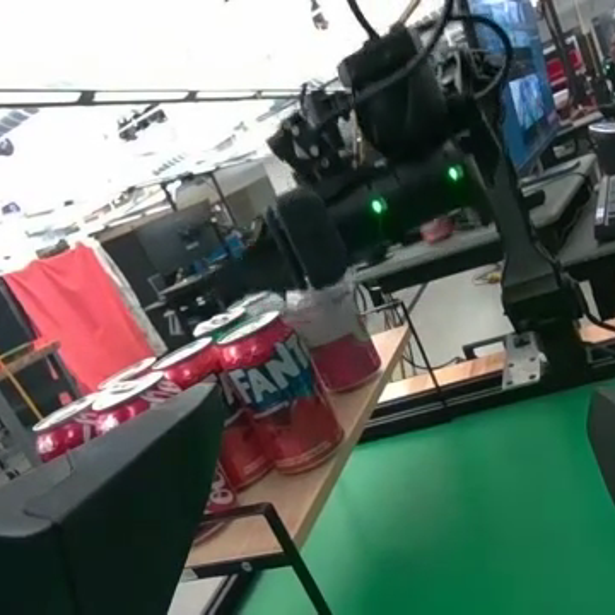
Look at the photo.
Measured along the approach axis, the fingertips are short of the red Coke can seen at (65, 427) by 10.0 inches.
